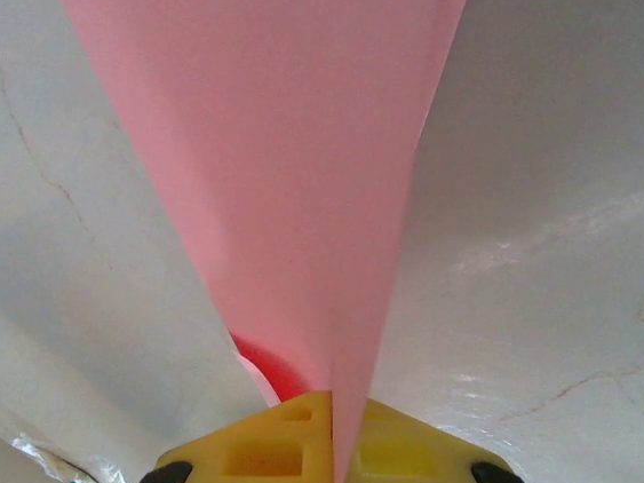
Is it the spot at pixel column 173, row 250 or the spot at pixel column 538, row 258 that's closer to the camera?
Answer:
spot at pixel column 538, row 258
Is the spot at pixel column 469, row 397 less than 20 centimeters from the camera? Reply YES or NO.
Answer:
YES
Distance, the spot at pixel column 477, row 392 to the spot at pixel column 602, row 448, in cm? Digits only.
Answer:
3.5
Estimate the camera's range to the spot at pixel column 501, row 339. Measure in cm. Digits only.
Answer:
10.7
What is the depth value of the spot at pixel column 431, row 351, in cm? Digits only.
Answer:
12.0
